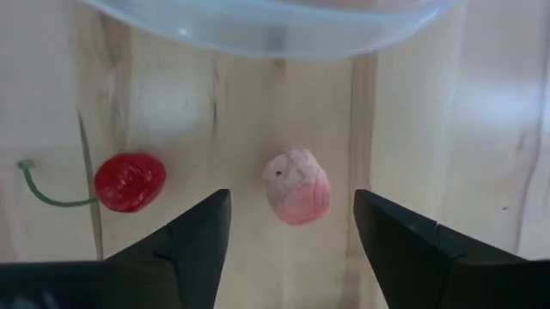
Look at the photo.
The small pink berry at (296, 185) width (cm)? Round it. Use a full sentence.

For the small pink berry at (296, 185), the width is 3 centimetres.

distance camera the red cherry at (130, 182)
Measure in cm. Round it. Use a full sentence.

In camera coordinates, the red cherry at (130, 182) has a depth of 11 centimetres.

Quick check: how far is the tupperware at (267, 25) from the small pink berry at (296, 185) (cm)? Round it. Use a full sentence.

A string stretched from the tupperware at (267, 25) to the small pink berry at (296, 185) would measure 7 centimetres.

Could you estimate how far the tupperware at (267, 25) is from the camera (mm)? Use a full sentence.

The estimated depth of the tupperware at (267, 25) from the camera is 120 millimetres.

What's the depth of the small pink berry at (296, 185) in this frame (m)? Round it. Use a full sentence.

The depth of the small pink berry at (296, 185) is 0.11 metres.

